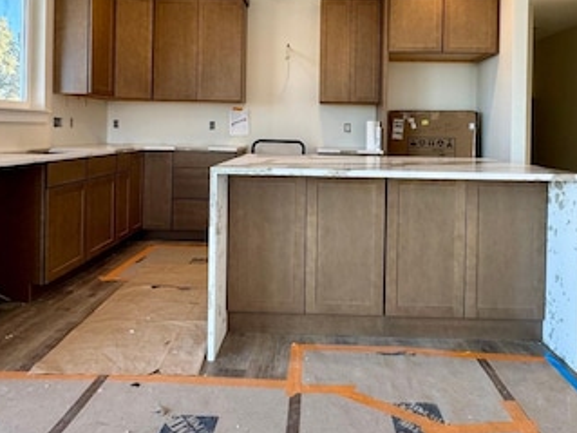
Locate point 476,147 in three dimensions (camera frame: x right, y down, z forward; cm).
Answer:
(186, -70, 486)

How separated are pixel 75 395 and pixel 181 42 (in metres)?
3.56

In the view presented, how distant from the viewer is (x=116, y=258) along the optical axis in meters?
4.30

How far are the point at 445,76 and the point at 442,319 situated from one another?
3085 millimetres

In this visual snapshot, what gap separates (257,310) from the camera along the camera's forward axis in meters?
2.79

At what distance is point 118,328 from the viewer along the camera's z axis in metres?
2.82

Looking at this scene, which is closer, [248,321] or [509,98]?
[248,321]

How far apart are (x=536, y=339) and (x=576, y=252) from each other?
628 millimetres

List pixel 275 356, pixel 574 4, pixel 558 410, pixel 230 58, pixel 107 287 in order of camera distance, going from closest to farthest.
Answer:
1. pixel 558 410
2. pixel 275 356
3. pixel 107 287
4. pixel 230 58
5. pixel 574 4

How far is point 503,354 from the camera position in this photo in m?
2.57

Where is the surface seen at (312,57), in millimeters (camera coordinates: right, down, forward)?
(249, -1687, 5046)

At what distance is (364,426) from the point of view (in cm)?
196

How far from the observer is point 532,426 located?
197cm

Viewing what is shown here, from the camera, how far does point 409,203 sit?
2626mm

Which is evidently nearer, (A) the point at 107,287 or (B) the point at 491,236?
(B) the point at 491,236

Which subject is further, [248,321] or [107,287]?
[107,287]

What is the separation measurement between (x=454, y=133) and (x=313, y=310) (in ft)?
9.27

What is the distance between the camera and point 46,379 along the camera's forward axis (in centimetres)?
228

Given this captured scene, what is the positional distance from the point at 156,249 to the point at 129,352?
2.13 meters

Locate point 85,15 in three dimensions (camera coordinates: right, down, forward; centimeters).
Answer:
(-172, -171, 404)

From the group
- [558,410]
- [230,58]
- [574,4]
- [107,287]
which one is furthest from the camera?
[574,4]

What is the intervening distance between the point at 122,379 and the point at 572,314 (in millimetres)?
2044

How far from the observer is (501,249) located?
2625mm
